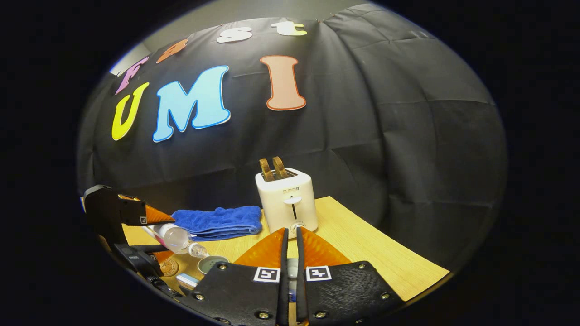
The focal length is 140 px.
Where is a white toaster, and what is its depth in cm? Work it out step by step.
Position in the image: (287, 194)
Edges: (263, 208), (314, 198)
Size in pixels = √((314 − 263)² + (208 − 198)²) = 52 px
Physical size ≈ 11.5 cm
Distance = focal length × physical size / size in pixels = 140 × 11.5 / 52 = 31.0 cm
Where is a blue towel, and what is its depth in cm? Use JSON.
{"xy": [220, 224], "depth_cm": 35.6}
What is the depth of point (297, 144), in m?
0.535
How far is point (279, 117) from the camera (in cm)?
50.3
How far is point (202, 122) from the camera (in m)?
0.420
